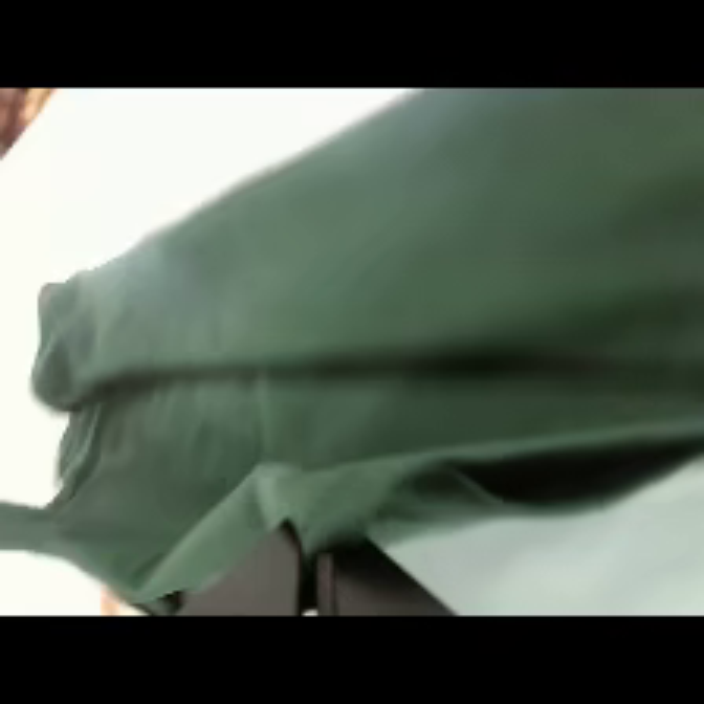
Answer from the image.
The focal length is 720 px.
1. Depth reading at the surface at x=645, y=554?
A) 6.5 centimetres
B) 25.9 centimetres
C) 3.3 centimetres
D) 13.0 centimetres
B) 25.9 centimetres
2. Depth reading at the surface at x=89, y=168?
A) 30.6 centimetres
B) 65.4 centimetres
B) 65.4 centimetres
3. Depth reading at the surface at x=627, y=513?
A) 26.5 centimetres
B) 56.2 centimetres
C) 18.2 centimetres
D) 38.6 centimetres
A) 26.5 centimetres
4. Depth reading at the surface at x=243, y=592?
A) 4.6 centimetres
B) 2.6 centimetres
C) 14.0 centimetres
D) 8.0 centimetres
C) 14.0 centimetres
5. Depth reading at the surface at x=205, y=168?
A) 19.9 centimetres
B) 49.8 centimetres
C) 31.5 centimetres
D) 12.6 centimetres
B) 49.8 centimetres
